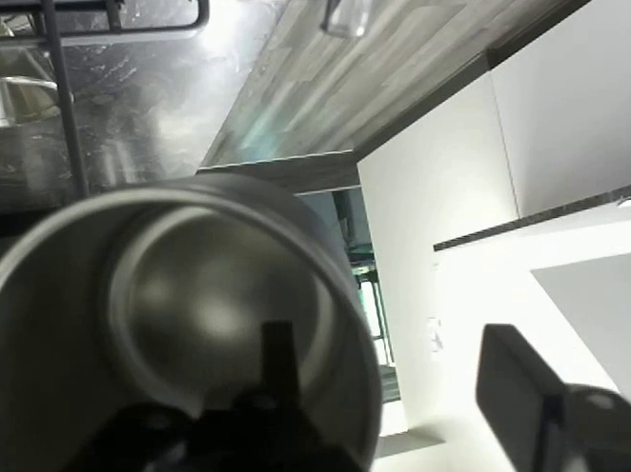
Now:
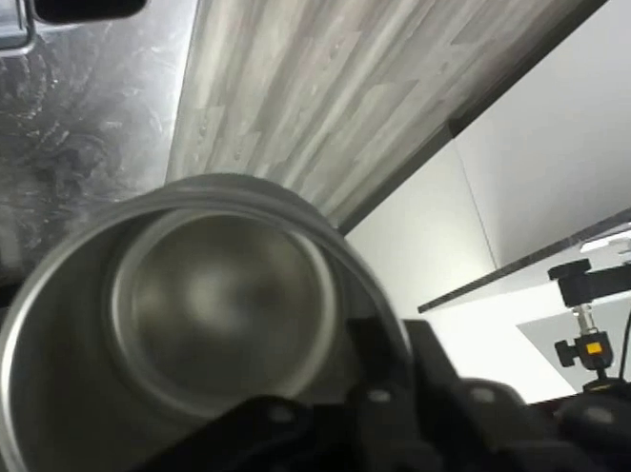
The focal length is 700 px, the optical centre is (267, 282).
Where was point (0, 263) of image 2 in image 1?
[30, 190]
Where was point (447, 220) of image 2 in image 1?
[471, 157]
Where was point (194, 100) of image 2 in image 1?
hidden
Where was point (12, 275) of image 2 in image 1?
[40, 202]
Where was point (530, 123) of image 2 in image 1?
[576, 63]
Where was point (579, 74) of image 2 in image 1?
out of view
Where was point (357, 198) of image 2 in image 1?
[378, 124]
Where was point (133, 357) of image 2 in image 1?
moved
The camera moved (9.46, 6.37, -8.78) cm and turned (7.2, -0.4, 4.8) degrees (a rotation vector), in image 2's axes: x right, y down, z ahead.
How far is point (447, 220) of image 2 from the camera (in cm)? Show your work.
Same point in image 1: (471, 157)
Lens distortion: small
Without the rotation = (471, 157) rotated by (-7.2, 0.4, -4.8) degrees = (466, 229)
Disparity in x = 466 - 447 = 19 px
Pixels from centre = 466 - 267 = 199 px
Depth = (focal length * move right - pixels from centre * move ahead) / disparity = (700 * 9.46 - 199 * (-8.78)) / 19 = (6622 - (-1747.22)) / 19 = 8369.22 / 19 = 440.5 cm
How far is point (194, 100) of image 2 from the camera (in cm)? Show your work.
Same point in image 1: hidden, so can't triangulate
Estimated depth ≈ 307.6 cm
